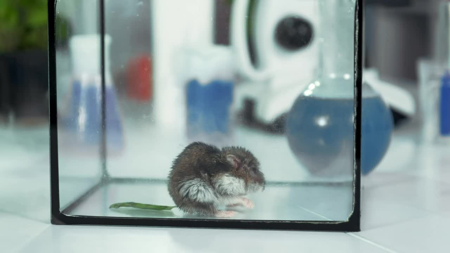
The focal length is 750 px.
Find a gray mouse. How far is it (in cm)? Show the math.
Location: (214, 179)
Endpoints: (168, 183), (263, 175)
Size in pixels = √((263 - 168)² + (183 - 175)²) = 95 px
Real size ≈ 6.9 cm
Distance = focal length × real size / size in pixels = 750 × 6.9 / 95 = 54.5 cm
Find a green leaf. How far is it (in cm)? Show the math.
Location: (141, 206)
Endpoints: (109, 206), (175, 207)
Size in pixels = √((175 - 109)² + (207 - 206)²) = 66 px
Real size ≈ 4.9 cm
Distance = focal length × real size / size in pixels = 750 × 4.9 / 66 = 55.7 cm
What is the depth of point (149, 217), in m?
0.55
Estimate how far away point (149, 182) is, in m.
0.57
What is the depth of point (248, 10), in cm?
57.7
